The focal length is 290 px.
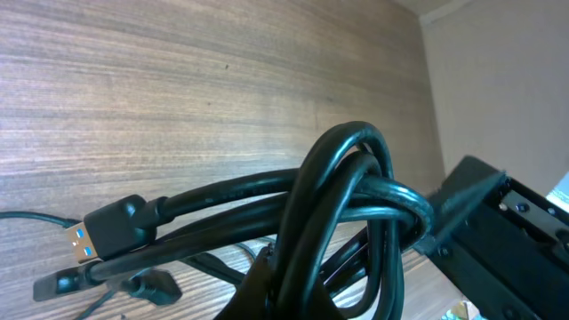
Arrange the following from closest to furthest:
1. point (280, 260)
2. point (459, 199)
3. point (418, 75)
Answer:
point (280, 260)
point (459, 199)
point (418, 75)

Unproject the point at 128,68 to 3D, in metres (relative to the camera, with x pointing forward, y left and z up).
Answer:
(0.323, 0.177, 0.104)

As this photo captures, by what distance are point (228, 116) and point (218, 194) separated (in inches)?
12.38

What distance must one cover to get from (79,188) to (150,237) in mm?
232

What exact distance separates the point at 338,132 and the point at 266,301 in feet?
0.154

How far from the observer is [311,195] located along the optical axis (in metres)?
0.071

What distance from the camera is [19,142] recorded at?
0.257 m

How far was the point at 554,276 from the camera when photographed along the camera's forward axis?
0.137m

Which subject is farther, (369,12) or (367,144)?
(369,12)

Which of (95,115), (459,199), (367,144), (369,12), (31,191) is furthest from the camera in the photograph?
(369,12)

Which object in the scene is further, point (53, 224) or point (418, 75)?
point (418, 75)

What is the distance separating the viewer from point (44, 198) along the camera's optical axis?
263 millimetres

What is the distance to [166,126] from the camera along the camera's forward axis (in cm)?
34.1

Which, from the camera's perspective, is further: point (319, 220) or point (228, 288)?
point (228, 288)

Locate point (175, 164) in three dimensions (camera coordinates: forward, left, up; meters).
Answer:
(0.342, 0.130, -0.005)

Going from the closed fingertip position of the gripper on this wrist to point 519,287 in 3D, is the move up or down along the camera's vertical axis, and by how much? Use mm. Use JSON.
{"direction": "down", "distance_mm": 30}

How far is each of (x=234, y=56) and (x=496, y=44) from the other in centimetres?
65.7

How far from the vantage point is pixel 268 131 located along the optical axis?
0.432 metres

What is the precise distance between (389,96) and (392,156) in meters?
0.139

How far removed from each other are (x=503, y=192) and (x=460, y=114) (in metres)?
0.686

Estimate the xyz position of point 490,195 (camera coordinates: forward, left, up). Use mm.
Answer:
(163, -117, -19)

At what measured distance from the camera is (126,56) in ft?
1.060

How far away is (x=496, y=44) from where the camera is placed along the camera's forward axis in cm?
68.8

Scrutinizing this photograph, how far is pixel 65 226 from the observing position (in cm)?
26.9

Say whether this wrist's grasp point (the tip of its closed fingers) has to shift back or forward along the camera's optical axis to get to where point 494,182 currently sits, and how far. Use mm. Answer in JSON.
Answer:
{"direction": "forward", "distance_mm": 62}

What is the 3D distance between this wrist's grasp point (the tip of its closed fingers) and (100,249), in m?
0.067

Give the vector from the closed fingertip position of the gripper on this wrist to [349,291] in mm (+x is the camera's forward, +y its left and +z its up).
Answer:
(396, -111, -189)
